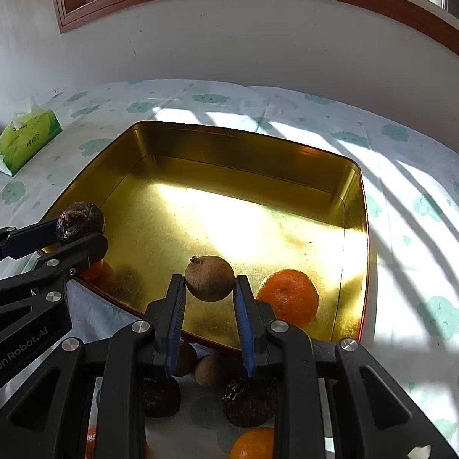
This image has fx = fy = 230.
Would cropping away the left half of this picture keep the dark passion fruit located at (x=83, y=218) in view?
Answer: No
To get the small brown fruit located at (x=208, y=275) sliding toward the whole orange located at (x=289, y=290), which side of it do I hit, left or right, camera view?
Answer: Left
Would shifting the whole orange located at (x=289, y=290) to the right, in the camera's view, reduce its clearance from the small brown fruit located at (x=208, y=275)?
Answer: No
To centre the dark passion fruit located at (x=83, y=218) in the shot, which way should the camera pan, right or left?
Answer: Left
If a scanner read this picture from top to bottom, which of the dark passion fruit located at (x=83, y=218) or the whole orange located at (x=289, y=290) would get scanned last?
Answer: The whole orange
